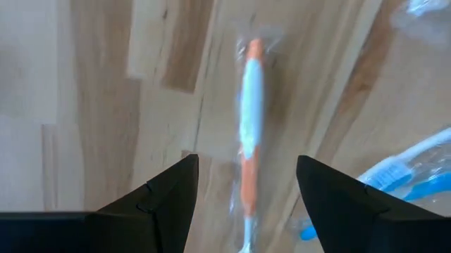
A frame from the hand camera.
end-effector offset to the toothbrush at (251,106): Right by 0.5cm; up by 1.9cm; forward by 4.4cm.
